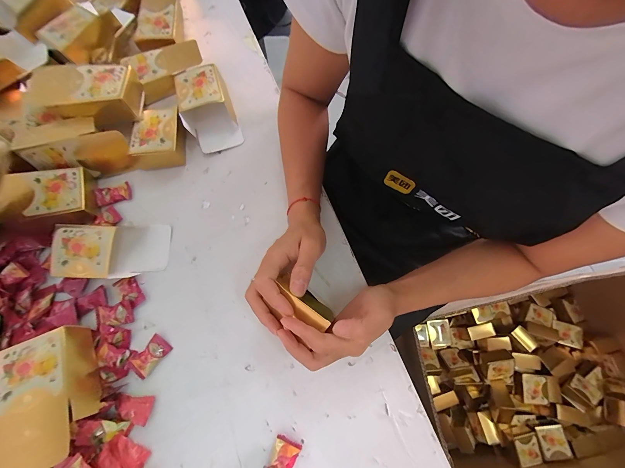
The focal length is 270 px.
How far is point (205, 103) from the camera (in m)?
0.411
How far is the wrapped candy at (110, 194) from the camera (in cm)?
42.4
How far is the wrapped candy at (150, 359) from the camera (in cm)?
34.7
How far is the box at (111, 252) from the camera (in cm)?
37.2
